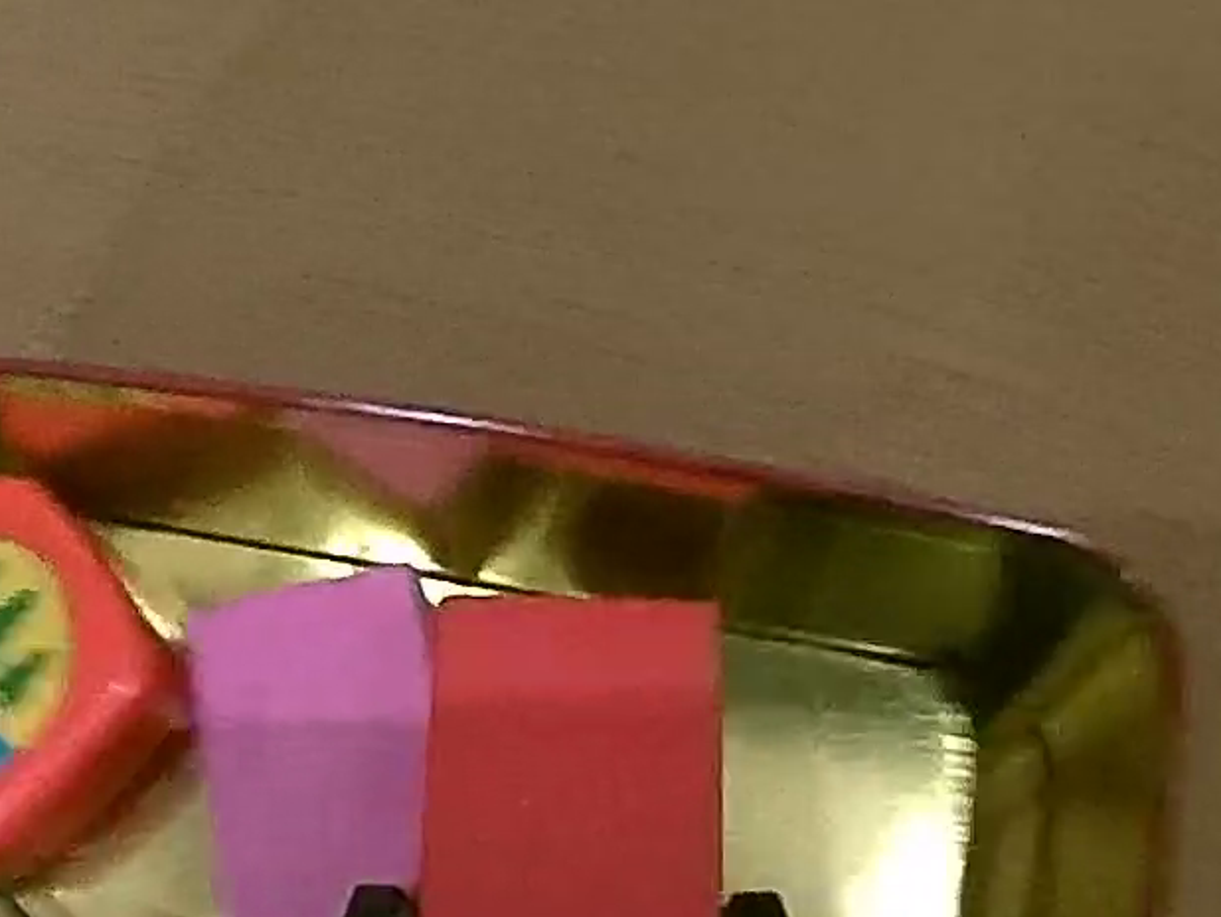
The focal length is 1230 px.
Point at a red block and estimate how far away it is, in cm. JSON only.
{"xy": [577, 726], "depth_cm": 12.4}
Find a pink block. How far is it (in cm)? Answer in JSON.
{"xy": [346, 805], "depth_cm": 13.4}
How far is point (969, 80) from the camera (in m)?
0.20
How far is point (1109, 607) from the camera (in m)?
0.13
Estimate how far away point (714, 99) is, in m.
0.20
